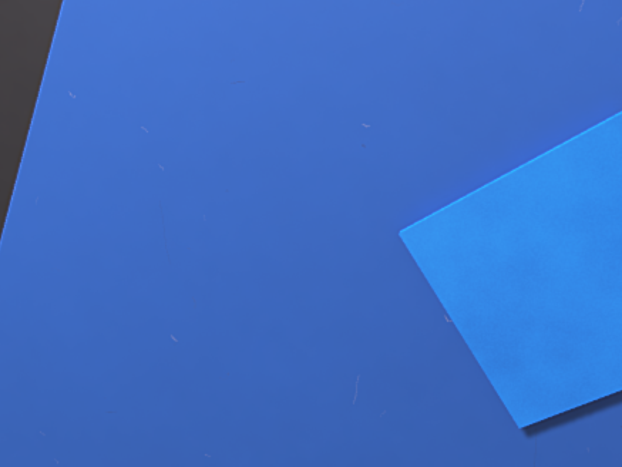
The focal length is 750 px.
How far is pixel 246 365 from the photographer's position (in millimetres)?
352

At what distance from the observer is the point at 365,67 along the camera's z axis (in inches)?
11.23

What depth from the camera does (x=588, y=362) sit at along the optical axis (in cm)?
28.4

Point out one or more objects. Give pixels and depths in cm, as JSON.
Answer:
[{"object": "tile", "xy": [575, 276], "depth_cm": 27.6}]

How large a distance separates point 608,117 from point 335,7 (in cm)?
10.8

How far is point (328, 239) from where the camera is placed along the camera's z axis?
1.033 ft

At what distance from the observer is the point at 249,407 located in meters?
0.360

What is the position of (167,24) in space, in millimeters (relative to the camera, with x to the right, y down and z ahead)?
(-58, -85, 311)

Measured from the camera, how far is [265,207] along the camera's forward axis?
32.1cm

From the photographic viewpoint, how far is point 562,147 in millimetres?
263

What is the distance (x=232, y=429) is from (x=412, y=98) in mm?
186

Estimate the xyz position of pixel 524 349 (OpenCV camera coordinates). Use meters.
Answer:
(0.085, 0.046, 0.293)

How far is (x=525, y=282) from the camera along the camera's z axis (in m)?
0.284
